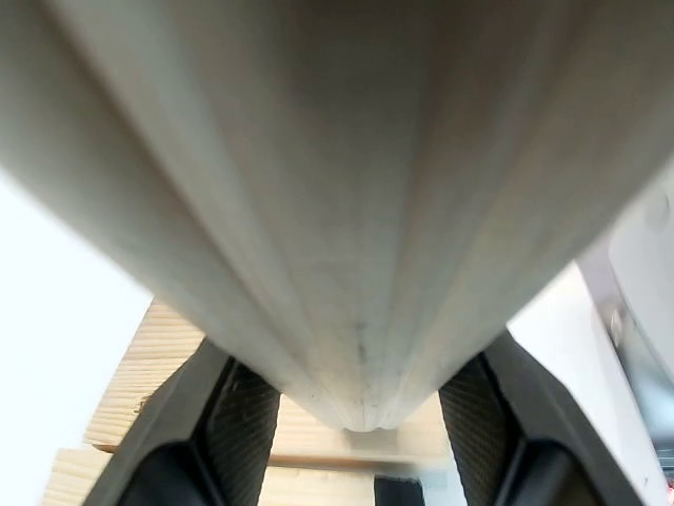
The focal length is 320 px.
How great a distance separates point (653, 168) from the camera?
3.9 cm

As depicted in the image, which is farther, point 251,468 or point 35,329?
point 35,329

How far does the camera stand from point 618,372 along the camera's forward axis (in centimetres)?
20.4

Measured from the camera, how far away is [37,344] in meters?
0.291

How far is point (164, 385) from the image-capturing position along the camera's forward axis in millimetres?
61

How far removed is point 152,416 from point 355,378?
3.8 cm

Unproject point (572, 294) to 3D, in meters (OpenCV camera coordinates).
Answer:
(0.172, 0.015, 0.245)

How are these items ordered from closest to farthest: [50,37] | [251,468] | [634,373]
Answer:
[50,37] < [251,468] < [634,373]

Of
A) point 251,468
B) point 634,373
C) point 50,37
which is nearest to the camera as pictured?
point 50,37

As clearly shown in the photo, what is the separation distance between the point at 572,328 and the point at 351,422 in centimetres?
20.7

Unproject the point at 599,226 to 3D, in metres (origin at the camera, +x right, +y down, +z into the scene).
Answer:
(0.035, -0.007, 0.044)

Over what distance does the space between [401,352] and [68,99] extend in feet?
0.194

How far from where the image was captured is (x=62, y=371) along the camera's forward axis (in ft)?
0.887

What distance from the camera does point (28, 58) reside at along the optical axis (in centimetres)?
3.0

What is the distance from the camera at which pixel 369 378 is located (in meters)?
0.069

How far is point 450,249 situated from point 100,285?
1.267 feet

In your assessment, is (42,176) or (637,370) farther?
(637,370)

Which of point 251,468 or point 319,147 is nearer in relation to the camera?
point 319,147

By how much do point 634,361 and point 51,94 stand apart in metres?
0.289

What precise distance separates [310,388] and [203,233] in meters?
0.047

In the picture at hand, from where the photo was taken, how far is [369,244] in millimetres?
42

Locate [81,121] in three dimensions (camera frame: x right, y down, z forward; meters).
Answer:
(-0.028, -0.016, 0.033)

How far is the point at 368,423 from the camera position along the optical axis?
9.6 cm
